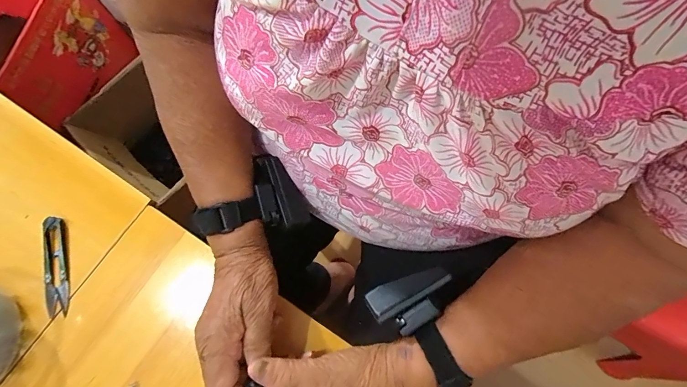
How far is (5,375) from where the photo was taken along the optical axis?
344 millimetres

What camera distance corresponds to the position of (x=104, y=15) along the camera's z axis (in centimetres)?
80.6

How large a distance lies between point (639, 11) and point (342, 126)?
14.8cm

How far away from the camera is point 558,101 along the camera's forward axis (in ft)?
0.50

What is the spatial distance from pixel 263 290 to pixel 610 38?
27.3 cm

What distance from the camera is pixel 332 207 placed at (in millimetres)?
335

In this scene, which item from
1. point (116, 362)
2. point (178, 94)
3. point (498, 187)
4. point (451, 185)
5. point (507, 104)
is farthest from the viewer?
point (116, 362)

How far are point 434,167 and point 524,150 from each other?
5.7 cm

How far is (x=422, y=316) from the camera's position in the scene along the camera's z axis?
0.916 feet

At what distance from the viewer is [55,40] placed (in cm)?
70.7

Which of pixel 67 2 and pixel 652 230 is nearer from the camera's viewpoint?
pixel 652 230

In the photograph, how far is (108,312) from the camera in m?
0.36

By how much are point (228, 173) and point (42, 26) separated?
66.4 centimetres

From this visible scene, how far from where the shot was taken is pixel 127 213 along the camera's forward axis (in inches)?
15.47

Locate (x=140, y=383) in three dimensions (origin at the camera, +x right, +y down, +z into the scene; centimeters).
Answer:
(-19.0, 17.8, 33.9)

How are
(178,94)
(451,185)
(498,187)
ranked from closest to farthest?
1. (498,187)
2. (451,185)
3. (178,94)

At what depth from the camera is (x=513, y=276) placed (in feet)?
0.89

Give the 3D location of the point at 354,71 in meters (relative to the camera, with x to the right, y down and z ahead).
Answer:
(0.006, -0.066, 0.195)

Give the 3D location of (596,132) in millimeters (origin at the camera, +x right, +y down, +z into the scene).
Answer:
(109, -26, 155)

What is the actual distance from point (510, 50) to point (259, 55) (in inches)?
5.21

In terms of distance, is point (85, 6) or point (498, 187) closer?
point (498, 187)

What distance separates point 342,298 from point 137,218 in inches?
18.41

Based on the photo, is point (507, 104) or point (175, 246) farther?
point (175, 246)
